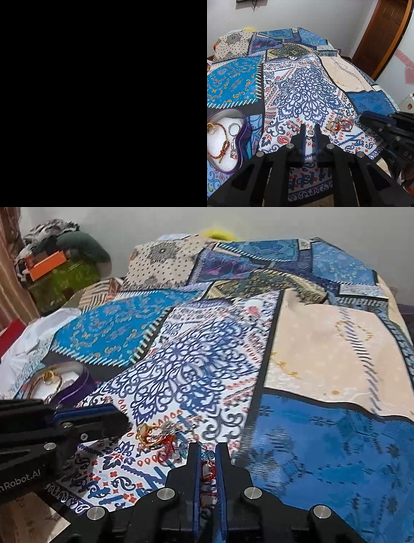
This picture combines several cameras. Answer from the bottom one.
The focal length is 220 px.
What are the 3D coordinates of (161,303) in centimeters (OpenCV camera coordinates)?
(-8.5, -13.9, 40.8)

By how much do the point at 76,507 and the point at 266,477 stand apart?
112 mm

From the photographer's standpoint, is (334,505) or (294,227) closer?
(334,505)

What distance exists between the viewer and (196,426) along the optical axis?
14.5cm

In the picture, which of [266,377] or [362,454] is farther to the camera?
[266,377]

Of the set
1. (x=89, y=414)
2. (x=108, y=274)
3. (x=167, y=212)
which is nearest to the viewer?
(x=89, y=414)

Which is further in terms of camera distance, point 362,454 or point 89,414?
point 89,414

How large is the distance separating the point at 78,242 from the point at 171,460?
174.8cm

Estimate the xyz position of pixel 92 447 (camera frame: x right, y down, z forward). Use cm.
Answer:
(-8.4, 5.1, 14.2)

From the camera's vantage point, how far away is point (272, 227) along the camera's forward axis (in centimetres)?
112.8

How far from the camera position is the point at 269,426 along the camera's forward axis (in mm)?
136

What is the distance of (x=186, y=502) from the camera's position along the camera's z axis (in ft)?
0.23

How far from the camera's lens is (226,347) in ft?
0.66

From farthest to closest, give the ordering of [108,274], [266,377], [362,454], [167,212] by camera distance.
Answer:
[108,274], [167,212], [266,377], [362,454]

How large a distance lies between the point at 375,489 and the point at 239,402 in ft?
0.36

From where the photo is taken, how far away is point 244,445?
0.13m

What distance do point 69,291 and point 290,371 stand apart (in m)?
1.42

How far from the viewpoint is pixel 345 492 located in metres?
0.09

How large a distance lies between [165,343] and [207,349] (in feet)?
0.37

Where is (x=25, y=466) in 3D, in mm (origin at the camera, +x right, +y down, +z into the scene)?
(-85, 40, 72)

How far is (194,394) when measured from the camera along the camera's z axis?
0.542 ft

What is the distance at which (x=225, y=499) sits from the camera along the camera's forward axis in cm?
6.9

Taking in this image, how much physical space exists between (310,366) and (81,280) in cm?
177.8
